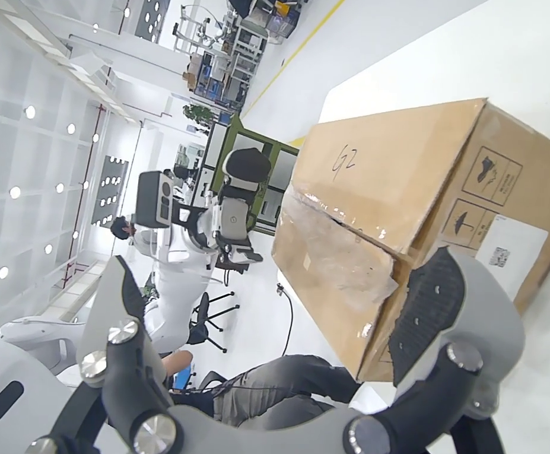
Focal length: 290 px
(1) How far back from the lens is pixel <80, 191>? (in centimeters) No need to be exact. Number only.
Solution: 631
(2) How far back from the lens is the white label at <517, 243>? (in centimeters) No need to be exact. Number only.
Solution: 23
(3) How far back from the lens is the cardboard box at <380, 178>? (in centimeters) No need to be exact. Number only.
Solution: 27
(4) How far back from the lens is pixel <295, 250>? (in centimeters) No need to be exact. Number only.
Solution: 43
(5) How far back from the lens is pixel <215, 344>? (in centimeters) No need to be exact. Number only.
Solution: 336
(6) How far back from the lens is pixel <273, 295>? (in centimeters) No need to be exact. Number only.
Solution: 256
